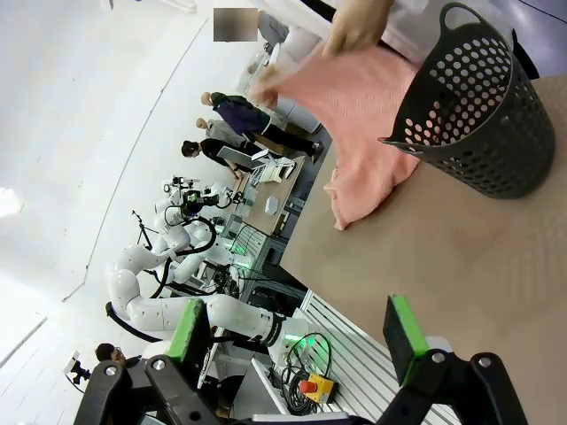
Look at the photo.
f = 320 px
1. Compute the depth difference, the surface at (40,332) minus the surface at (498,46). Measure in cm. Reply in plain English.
The extra depth of the surface at (40,332) over the surface at (498,46) is 216 cm.
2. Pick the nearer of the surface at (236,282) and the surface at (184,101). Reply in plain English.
From the camera's viewpoint, the closer of the surface at (236,282) and the surface at (184,101) is the surface at (236,282).
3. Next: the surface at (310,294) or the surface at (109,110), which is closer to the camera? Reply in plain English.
The nearer to the camera, of the surface at (310,294) and the surface at (109,110), is the surface at (310,294).
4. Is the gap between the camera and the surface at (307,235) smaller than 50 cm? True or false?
false
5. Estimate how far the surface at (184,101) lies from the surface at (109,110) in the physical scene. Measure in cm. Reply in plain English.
Going straight from the surface at (109,110) to the surface at (184,101) covers 96 cm.
